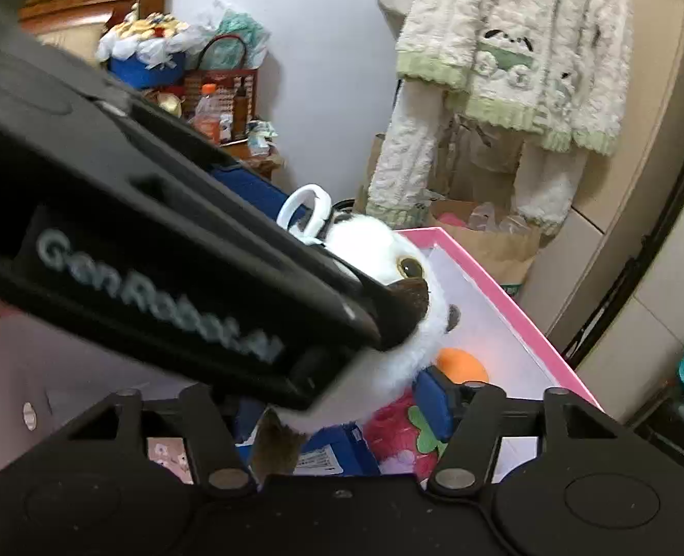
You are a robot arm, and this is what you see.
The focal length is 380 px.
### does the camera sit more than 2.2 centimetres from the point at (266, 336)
yes

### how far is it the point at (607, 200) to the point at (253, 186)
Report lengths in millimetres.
Approximately 1029 millimetres.

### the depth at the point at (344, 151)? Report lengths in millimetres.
Depth: 1351 millimetres.

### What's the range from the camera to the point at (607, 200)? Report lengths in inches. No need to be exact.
Roughly 33 inches.

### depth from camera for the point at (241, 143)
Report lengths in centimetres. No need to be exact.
Somewhere near 91 centimetres.

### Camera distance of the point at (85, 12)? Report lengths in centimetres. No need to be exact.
Estimated at 69 centimetres.

